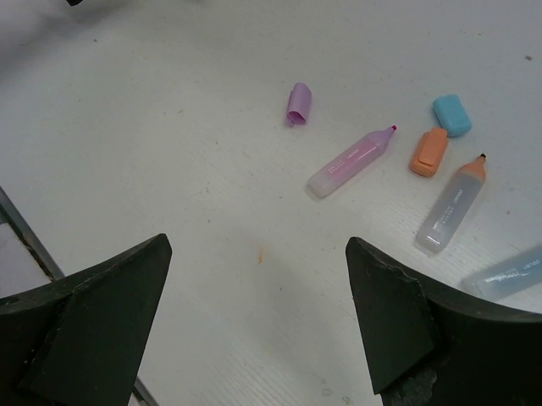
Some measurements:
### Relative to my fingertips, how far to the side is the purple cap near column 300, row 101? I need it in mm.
34 mm right

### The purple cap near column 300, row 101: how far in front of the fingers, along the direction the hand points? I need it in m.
0.22 m

